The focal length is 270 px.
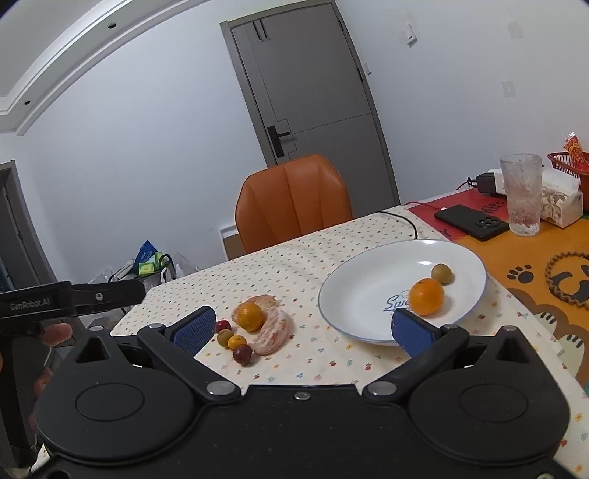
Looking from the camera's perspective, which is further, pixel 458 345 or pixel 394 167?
pixel 394 167

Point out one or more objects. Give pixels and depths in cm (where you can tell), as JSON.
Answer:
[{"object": "phone", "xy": [469, 222], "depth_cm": 43.2}, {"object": "frosted glass", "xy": [522, 199]}, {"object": "white plate", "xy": [353, 291], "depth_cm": 36.2}, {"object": "longan", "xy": [441, 273], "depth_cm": 30.8}]

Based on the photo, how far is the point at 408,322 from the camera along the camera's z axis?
11.1 cm

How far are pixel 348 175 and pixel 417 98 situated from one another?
86.5cm

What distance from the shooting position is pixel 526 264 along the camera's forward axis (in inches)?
11.20

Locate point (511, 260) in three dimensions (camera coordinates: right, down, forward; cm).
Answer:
(29.6, 2.4, 30.7)

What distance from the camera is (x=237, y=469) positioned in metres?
0.034

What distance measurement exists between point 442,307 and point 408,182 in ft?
5.252

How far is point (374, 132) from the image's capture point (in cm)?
185.9

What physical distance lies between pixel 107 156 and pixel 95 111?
43.8 cm

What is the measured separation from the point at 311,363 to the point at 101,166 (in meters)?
2.374

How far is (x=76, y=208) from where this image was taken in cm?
185.2

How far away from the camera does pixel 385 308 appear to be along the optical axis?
317mm

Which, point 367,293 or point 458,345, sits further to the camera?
point 367,293

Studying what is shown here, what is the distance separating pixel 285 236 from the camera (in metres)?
1.158

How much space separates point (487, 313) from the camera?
24.4 cm

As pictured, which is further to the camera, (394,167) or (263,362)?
(394,167)

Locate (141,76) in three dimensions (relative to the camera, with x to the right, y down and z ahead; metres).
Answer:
(-1.253, -1.299, 1.571)
